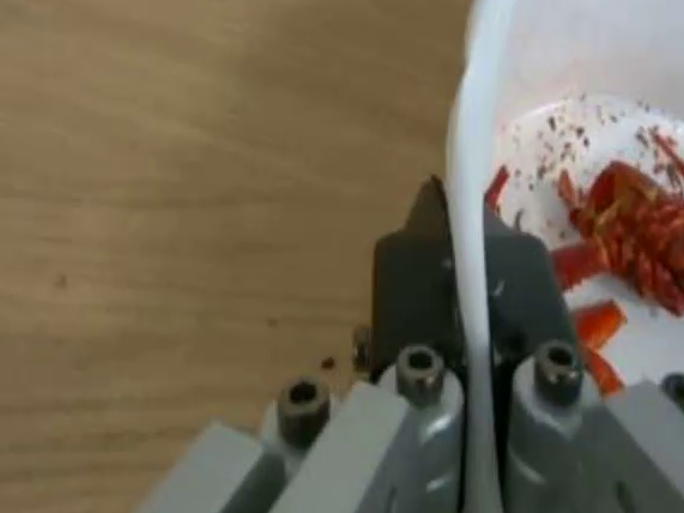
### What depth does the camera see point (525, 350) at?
Around 10.5 centimeters

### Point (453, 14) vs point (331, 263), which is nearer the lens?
Point (331, 263)

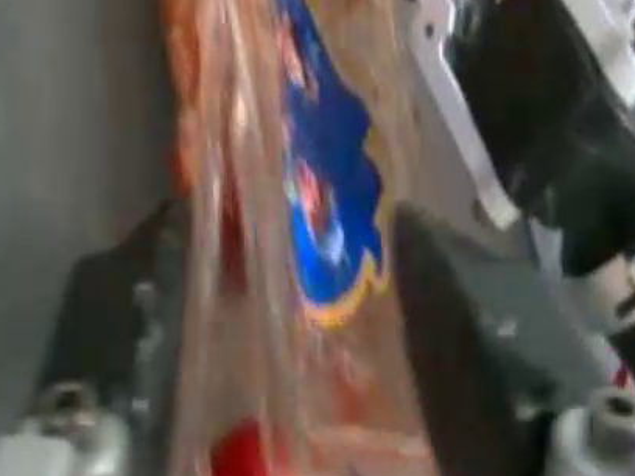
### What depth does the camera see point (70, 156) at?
Around 14.5 centimeters

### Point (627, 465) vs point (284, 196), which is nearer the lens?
Point (627, 465)

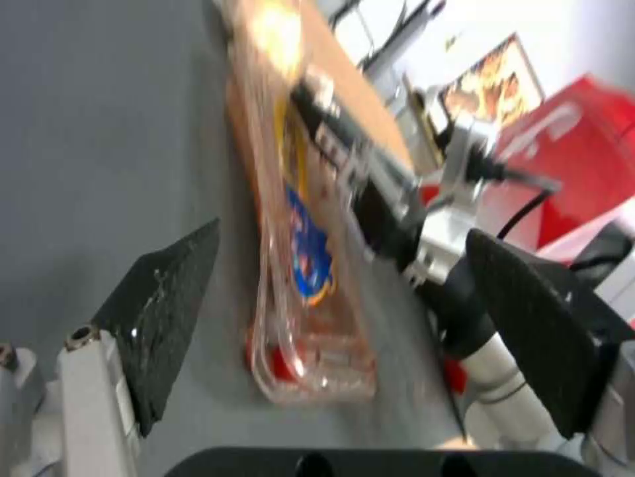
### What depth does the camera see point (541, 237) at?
Around 35.2 centimeters

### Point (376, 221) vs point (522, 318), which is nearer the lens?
Point (522, 318)

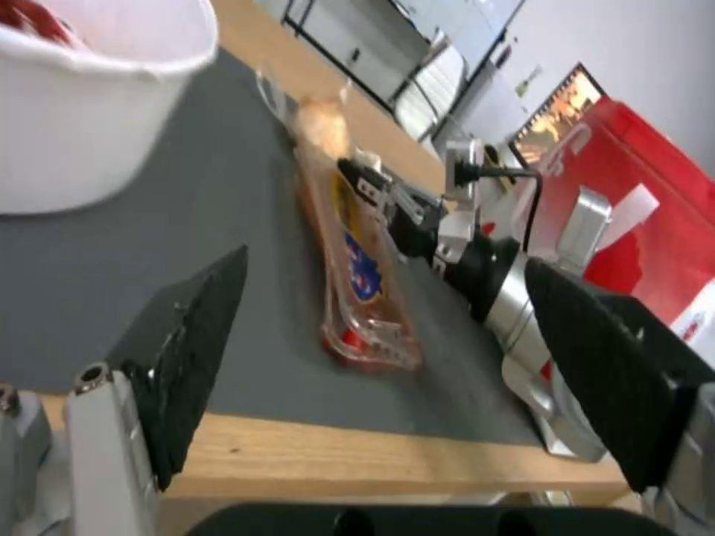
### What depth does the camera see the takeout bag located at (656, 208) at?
Around 38.2 centimeters

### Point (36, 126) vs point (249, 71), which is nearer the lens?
Point (36, 126)

